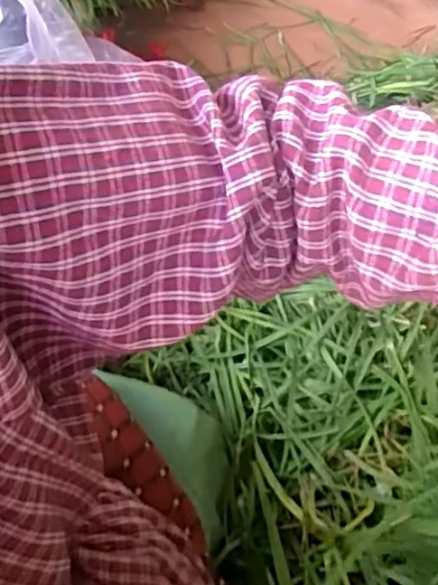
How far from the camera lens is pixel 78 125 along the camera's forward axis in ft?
0.798

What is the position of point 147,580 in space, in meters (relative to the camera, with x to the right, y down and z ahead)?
(-0.044, 0.171, 0.439)

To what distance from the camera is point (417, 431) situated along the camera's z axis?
715 mm

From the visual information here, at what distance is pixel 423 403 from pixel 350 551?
16.8cm

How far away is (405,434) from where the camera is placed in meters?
0.719

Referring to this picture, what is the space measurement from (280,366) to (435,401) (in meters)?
0.182

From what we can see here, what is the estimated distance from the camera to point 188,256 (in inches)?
11.76

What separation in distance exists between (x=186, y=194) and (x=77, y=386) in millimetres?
164

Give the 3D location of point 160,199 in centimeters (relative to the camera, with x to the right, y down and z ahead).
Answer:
(-2.5, -4.1, 26.6)

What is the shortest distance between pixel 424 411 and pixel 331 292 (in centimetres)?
16.7

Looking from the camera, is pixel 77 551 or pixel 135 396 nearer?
pixel 77 551

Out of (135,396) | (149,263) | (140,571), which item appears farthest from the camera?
(135,396)

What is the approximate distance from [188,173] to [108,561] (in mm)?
279

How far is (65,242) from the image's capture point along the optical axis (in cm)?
24.5

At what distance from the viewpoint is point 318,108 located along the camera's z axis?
0.296 metres

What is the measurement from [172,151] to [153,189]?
2.0cm

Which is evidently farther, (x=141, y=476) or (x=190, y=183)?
(x=141, y=476)

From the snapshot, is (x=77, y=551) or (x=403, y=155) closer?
(x=403, y=155)

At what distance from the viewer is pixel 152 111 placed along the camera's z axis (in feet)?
0.878

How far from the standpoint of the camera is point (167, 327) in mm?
306

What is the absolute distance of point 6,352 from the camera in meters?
0.246

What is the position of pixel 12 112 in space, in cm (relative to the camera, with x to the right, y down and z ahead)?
(-7.9, -6.8, 22.8)

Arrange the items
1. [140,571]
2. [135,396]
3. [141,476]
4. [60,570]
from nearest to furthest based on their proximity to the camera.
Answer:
1. [60,570]
2. [140,571]
3. [141,476]
4. [135,396]
